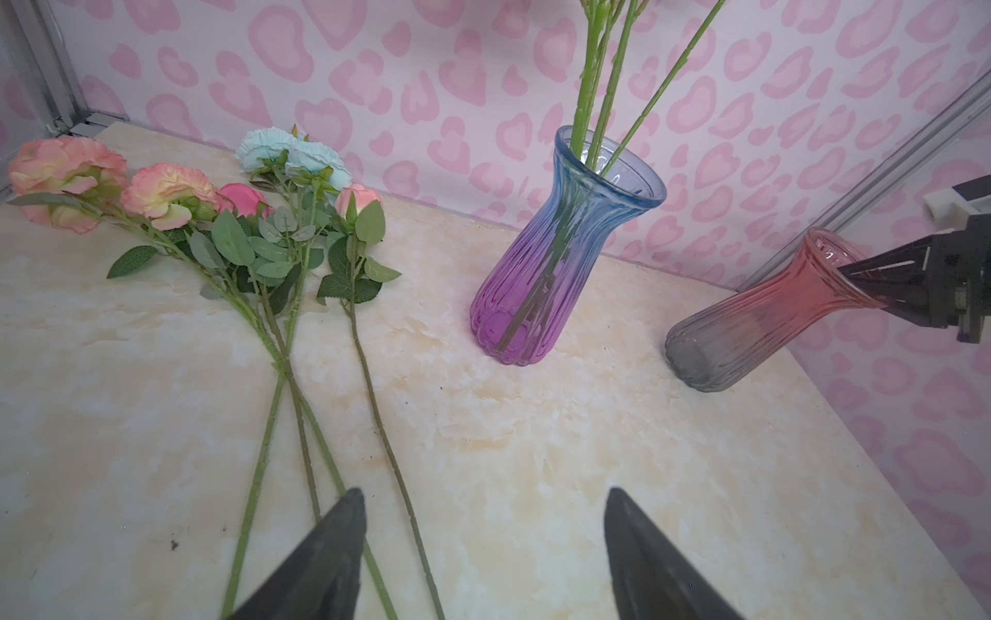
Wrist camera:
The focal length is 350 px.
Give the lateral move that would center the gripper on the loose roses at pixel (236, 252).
My estimate is 22.4 cm to the left.
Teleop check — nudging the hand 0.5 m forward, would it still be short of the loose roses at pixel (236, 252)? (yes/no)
No.
